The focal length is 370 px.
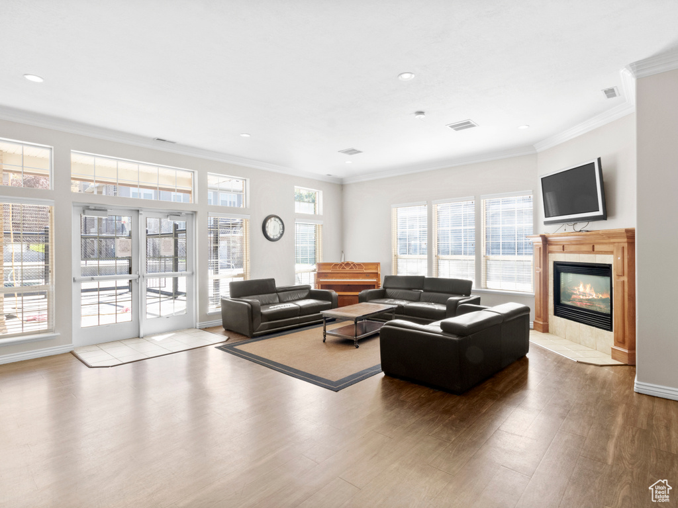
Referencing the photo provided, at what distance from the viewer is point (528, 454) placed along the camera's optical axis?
2.42m

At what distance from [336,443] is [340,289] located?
5.07 meters

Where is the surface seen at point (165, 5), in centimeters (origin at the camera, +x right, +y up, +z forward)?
(-118, 169, 250)

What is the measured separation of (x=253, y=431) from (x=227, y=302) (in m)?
3.58

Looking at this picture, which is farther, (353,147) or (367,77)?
(353,147)

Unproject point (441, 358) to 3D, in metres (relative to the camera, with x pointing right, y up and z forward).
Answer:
(0.95, -0.98, 3.42)

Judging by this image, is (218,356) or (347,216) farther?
(347,216)

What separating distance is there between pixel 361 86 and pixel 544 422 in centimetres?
344

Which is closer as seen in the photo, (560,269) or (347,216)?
(560,269)

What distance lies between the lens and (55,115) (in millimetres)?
4578

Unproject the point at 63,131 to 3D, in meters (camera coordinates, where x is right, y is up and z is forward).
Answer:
(-3.63, 1.61, 4.85)

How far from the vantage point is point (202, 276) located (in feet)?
20.7

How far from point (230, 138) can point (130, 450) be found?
4354 millimetres

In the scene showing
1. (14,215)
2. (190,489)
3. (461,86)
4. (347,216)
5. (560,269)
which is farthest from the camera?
(347,216)

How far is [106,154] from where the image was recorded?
5.24 metres

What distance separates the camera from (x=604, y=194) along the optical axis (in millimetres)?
4770

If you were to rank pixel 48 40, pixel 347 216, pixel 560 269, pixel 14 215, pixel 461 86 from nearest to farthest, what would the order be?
pixel 48 40 < pixel 461 86 < pixel 14 215 < pixel 560 269 < pixel 347 216

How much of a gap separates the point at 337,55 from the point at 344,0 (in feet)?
2.33

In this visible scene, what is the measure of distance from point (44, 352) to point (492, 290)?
6796mm

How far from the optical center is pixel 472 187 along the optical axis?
680cm

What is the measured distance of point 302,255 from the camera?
8070mm

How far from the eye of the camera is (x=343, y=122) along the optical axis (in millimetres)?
4840

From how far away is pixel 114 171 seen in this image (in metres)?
5.42
